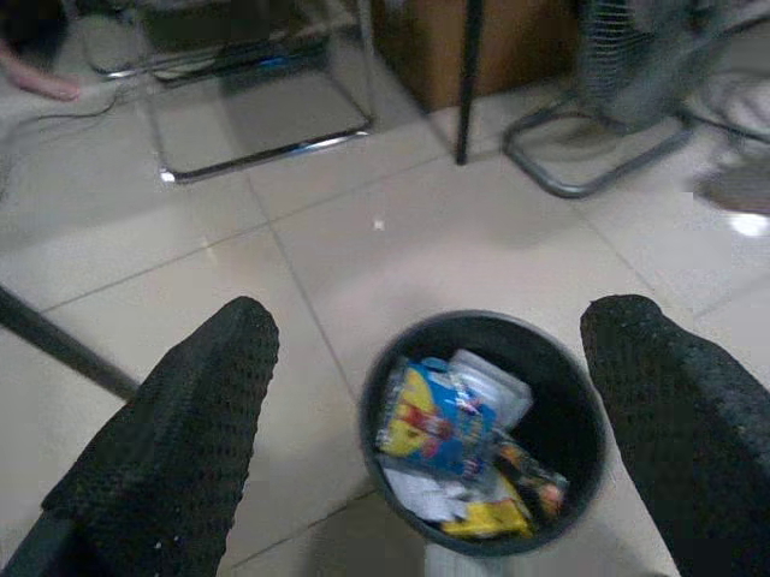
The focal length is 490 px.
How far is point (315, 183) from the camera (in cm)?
100.1
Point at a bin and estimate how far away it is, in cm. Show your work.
Position in the image: (381, 391)
Edges: (360, 433), (602, 433)
Size in pixels = 602 - 360 = 242 px
Real size: about 23.7 cm
Distance from the camera = focal length * real size / size in pixels = 490 * 23.7 / 242 = 48.0 cm
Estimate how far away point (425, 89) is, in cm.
108.1
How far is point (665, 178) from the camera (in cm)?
99.3
